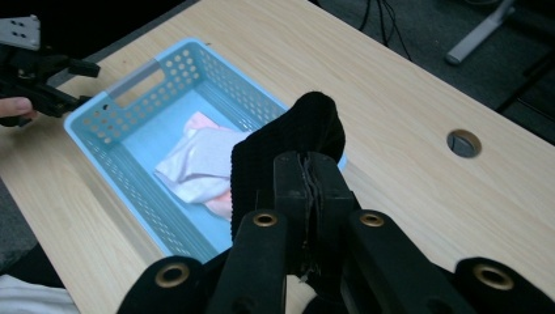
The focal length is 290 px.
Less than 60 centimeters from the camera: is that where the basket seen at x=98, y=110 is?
yep
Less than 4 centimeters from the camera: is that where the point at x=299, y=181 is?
nope
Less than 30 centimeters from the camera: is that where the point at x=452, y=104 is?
nope
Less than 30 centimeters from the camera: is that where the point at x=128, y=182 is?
nope
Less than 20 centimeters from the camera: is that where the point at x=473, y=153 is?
nope
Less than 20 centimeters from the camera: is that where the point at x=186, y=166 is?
nope
